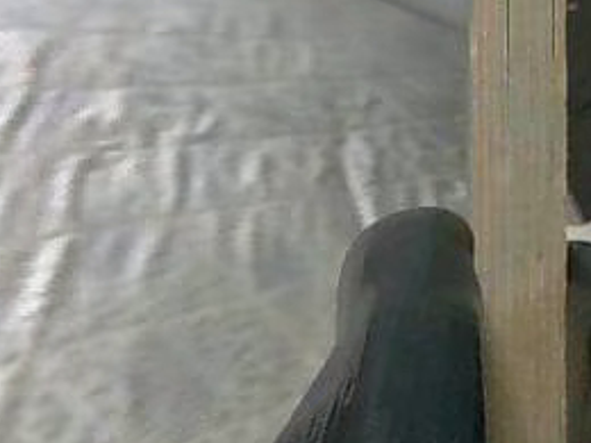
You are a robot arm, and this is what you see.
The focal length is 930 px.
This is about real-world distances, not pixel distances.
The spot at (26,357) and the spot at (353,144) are 513 mm apart.
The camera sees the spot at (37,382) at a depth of 594 mm.
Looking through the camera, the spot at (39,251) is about 690 mm away.
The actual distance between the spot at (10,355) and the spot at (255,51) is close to 604 mm.
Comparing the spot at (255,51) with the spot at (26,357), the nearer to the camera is the spot at (26,357).
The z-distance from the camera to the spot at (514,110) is 82 mm.
